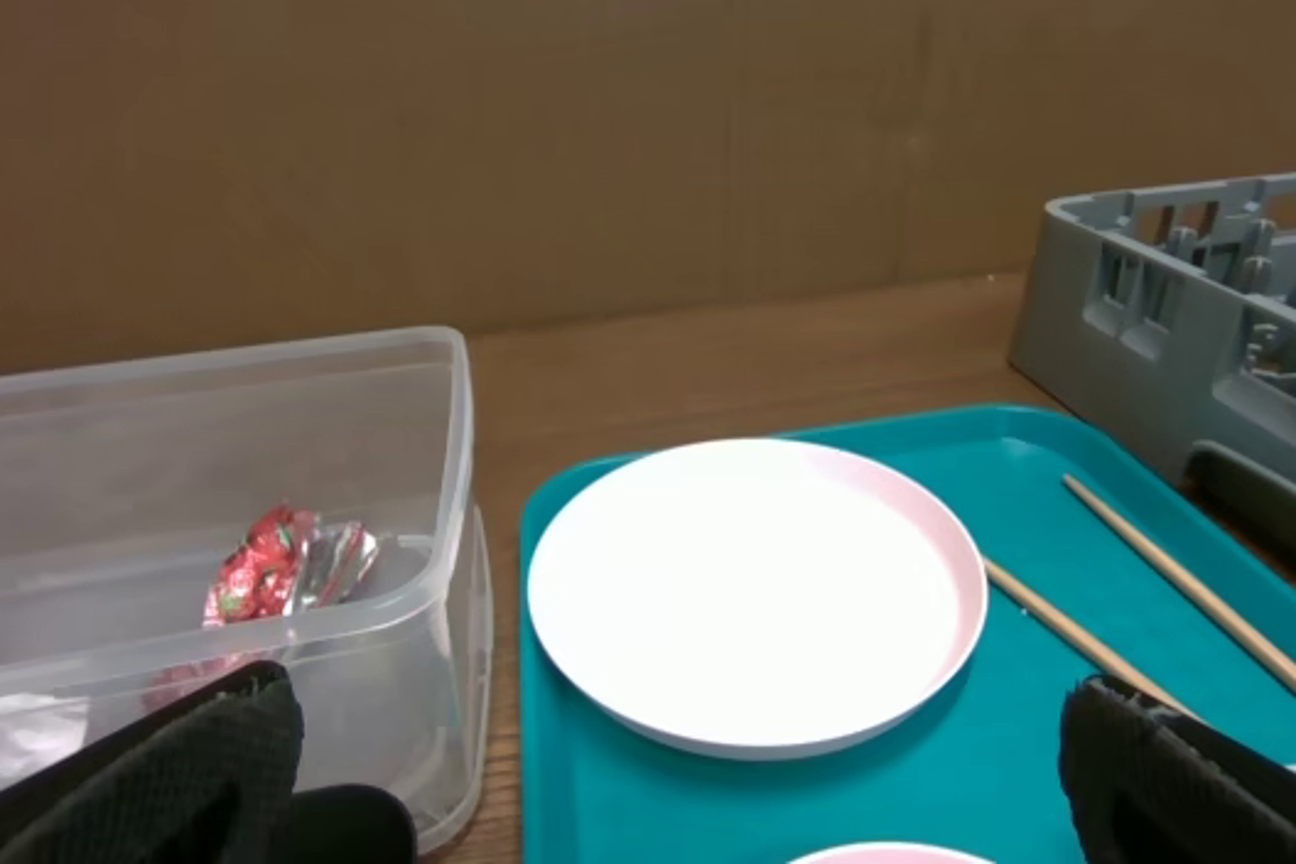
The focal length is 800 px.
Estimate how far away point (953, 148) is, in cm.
60.5
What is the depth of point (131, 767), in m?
0.067
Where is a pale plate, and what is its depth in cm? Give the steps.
Position in the image: (757, 595)
Endpoints: (528, 598), (985, 598)
Span in pixels = 985 - 528 = 457 px
True span ≈ 17.9 cm
Depth = focal length × true span / span in pixels = 800 × 17.9 / 457 = 31.3 cm
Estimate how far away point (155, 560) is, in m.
0.371
